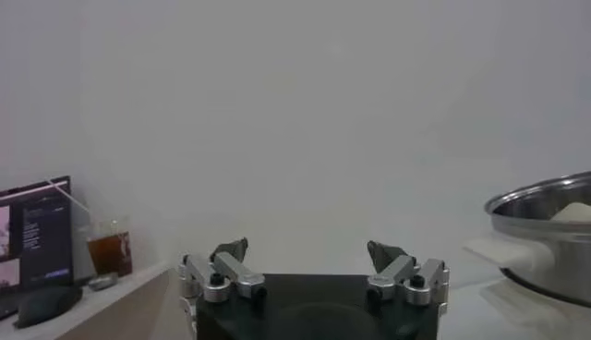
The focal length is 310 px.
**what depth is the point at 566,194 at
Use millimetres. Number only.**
428

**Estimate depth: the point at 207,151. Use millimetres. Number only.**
714

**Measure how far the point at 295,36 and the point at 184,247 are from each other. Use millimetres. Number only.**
556

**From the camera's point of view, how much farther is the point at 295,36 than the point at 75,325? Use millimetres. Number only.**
233

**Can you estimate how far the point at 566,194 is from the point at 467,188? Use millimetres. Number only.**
241

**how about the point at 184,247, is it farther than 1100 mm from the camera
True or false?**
False

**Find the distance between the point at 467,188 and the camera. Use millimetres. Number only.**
670

